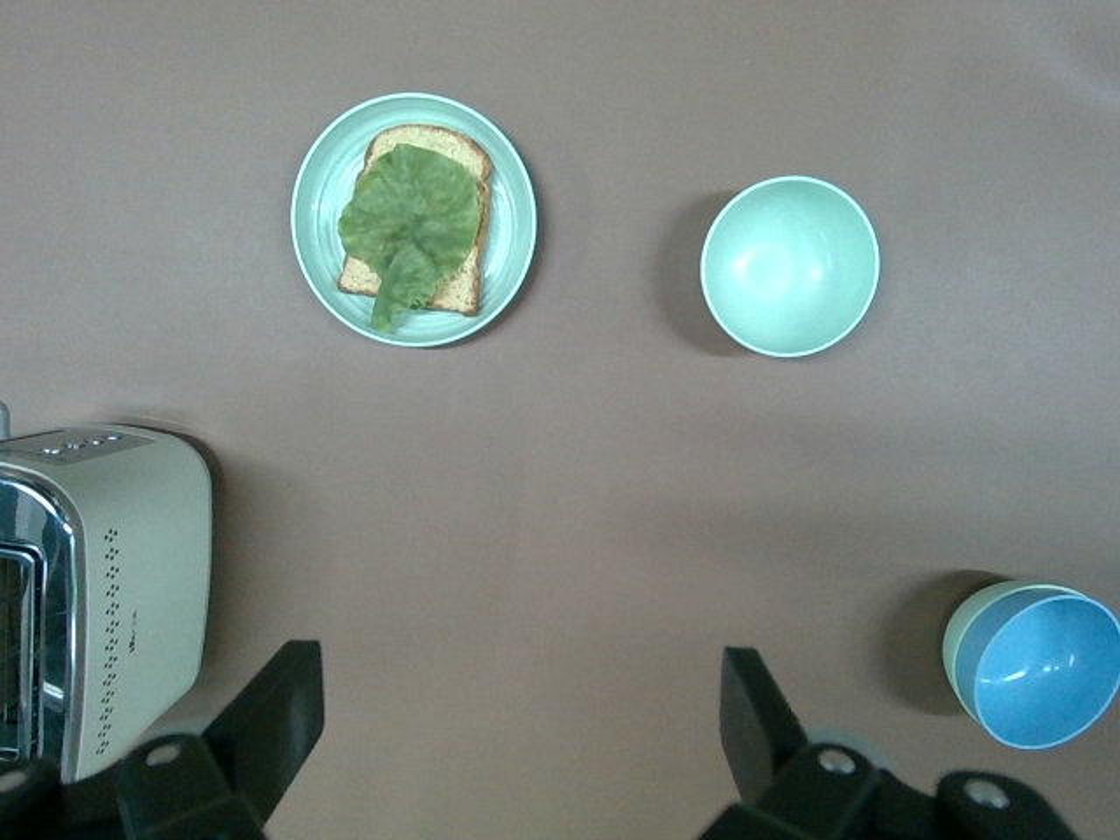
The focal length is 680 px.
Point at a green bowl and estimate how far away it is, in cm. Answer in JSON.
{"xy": [791, 252], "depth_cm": 55.2}
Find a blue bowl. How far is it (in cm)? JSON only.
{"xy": [1036, 672], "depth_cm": 58.0}
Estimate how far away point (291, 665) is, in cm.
13.6
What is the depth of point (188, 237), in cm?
57.4
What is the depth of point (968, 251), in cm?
56.0
